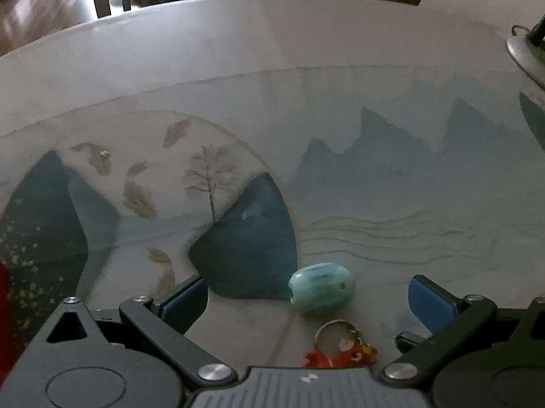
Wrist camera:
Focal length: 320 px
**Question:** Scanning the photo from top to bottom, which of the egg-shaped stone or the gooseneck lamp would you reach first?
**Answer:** The gooseneck lamp

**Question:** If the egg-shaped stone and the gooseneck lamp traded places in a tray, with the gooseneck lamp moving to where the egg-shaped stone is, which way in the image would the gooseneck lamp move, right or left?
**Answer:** Left

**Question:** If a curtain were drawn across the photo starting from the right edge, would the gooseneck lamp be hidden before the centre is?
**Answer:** Yes

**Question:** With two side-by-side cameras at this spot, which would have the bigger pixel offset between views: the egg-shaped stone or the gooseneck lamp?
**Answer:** The egg-shaped stone

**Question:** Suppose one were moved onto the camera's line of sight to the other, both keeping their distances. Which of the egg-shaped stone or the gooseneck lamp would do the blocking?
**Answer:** The egg-shaped stone

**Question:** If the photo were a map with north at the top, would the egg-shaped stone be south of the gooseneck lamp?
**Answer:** Yes

